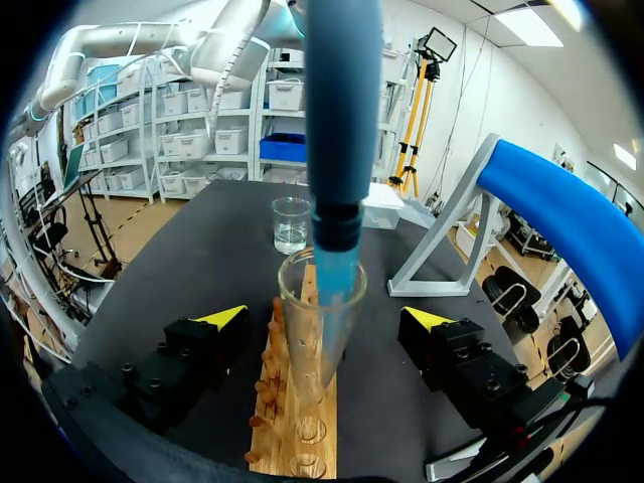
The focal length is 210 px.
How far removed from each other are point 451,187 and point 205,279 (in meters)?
2.771

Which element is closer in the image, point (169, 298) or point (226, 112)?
point (169, 298)

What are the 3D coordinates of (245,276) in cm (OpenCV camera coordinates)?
(-12.7, 6.4, 31.1)

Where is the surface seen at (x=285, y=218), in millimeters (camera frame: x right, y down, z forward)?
(-63, -26, 324)

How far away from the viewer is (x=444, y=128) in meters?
1.901

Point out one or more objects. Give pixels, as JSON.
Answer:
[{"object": "pipette", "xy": [342, 111]}, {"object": "test tube", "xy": [319, 342]}]

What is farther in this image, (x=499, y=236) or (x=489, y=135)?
(x=499, y=236)

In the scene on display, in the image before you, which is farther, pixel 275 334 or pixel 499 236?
pixel 499 236

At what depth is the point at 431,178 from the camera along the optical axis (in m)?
2.249

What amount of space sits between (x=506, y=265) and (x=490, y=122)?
5.791 ft

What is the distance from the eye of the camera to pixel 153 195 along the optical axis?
6.547ft

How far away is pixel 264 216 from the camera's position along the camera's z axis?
464 millimetres

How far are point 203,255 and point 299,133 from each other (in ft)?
6.679

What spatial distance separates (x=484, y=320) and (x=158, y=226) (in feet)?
7.385

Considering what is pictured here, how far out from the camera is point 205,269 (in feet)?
1.006

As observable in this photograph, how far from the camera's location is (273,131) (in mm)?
2000

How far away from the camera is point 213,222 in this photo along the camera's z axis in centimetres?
41.7

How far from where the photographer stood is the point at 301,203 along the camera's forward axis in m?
0.360
